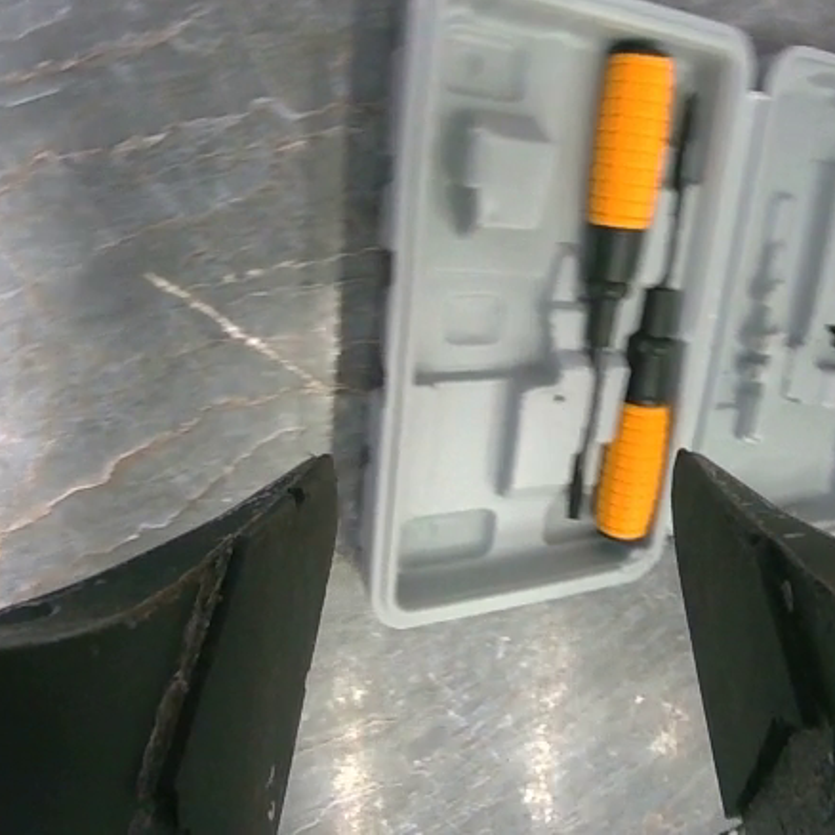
Q1. So how far away from us is the case near <483, 401> in this picture (inches)? Tell me briefly.
A1. The case near <483, 401> sits about 9.7 inches away.

Q2. Compute the lateral displacement of the screwdriver near <639, 73> from the center of the fingertips. [inches] Tell me briefly.
A2. 1.6 inches right, approximately.

Q3. Approach-axis distance from fingertips to the screwdriver near <639, 73>, please. [inches] Tell me briefly.
A3. Estimated 5.4 inches.

Q4. how much left or right till im lined up with the case near <483, 401>
[inches] Tell me briefly.
A4. For the case near <483, 401>: 0.3 inches left.

